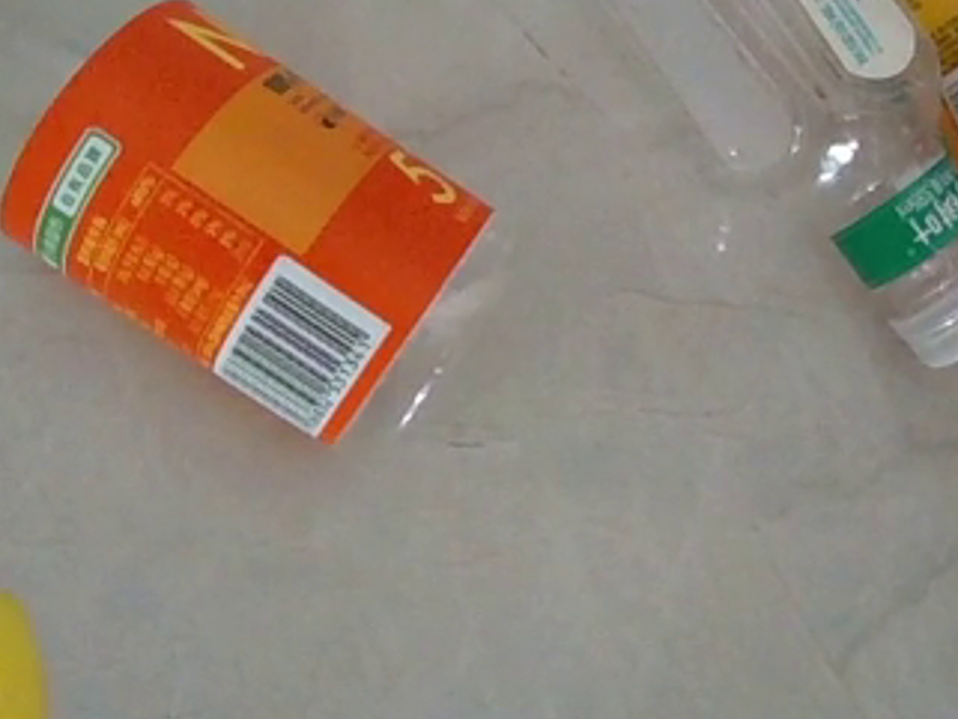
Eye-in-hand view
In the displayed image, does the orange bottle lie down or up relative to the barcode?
Up

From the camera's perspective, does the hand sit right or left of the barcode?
Right

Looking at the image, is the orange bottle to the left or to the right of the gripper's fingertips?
Left

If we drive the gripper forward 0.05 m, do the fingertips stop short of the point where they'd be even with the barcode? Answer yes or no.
Yes

